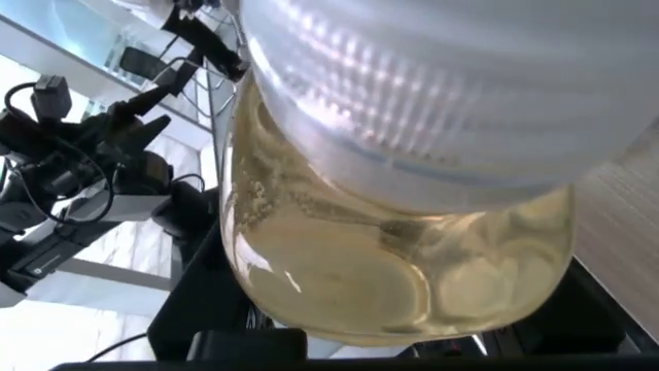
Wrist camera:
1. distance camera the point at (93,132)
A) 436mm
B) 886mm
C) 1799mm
A
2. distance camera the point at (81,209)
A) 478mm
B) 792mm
A
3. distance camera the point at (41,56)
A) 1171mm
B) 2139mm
B
